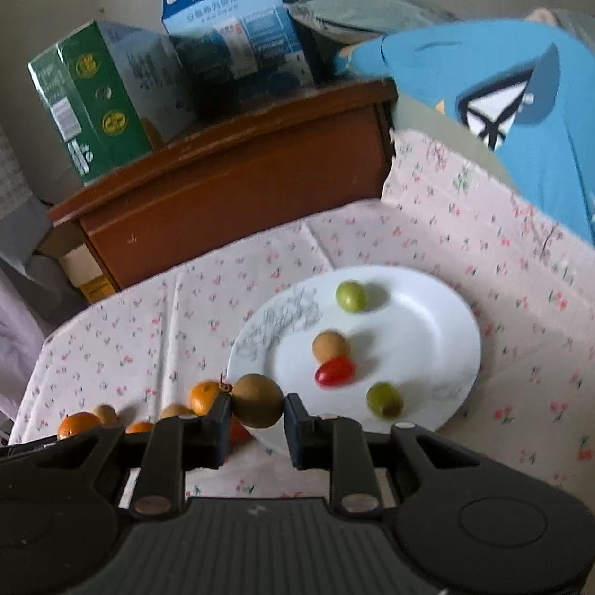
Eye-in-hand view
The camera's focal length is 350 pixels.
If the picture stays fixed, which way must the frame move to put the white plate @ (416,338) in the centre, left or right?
right
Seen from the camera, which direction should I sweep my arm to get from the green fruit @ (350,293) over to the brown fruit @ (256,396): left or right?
left
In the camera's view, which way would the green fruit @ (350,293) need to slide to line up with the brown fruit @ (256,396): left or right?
left
